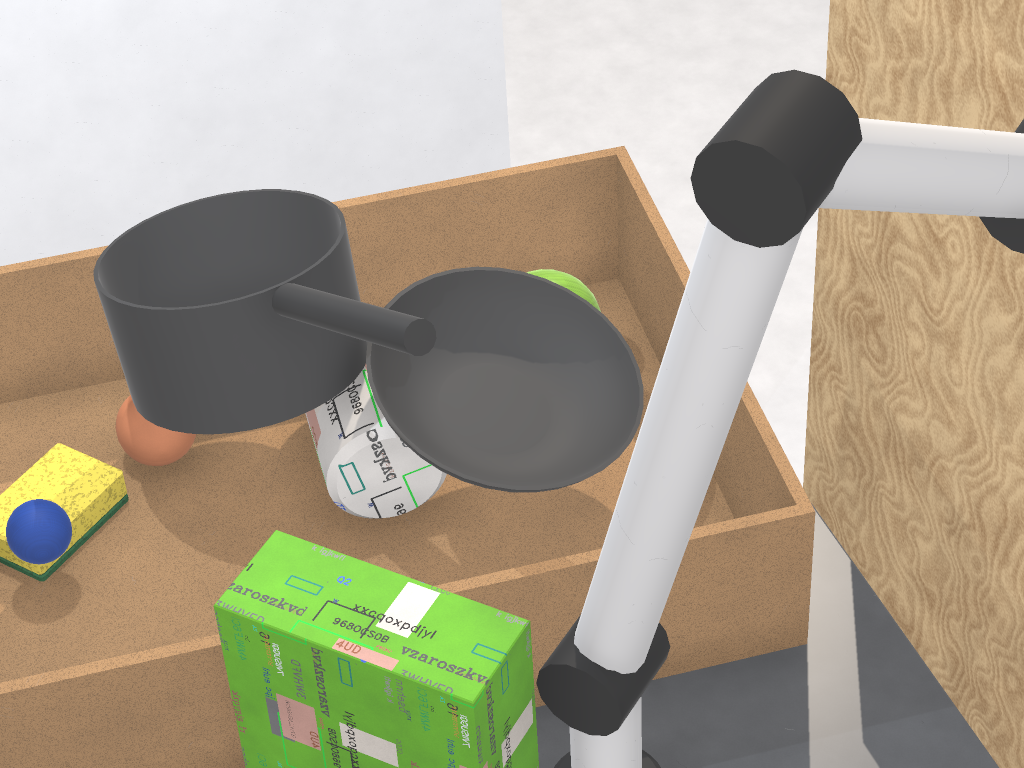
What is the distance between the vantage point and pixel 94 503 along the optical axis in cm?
152.8

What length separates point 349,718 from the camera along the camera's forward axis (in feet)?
3.991

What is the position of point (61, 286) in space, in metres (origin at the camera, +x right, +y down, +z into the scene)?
(-0.321, -0.069, 1.593)

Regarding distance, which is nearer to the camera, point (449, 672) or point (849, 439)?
point (449, 672)

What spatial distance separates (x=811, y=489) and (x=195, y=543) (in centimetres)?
73.7

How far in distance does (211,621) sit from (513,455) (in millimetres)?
228

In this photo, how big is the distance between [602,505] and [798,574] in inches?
7.43

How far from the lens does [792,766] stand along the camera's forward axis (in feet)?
4.483

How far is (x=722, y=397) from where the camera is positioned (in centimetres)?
105.0

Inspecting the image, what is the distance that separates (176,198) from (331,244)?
0.442 m

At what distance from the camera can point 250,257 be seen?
1577 mm

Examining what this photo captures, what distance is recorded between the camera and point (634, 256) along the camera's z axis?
1655 millimetres

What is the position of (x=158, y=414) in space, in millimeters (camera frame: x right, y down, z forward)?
(-233, 20, 1475)

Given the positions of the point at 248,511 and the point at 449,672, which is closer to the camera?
the point at 449,672

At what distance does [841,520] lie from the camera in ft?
6.649

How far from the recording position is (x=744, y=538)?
1359 mm

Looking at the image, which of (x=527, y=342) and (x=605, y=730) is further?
(x=527, y=342)
